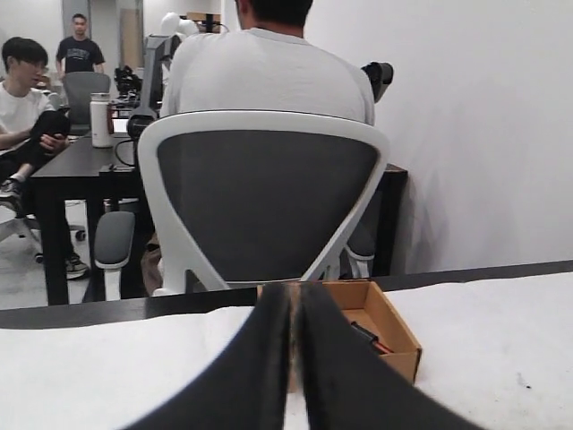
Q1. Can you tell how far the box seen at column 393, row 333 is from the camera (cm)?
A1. 49.6 cm.

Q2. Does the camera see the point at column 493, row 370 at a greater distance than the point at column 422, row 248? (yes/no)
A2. No.

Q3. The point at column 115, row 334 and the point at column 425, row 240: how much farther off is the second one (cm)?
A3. 97.7 cm.

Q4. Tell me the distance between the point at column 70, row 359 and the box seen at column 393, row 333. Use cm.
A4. 34.6 cm.

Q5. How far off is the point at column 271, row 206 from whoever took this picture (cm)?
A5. 76.6 cm.

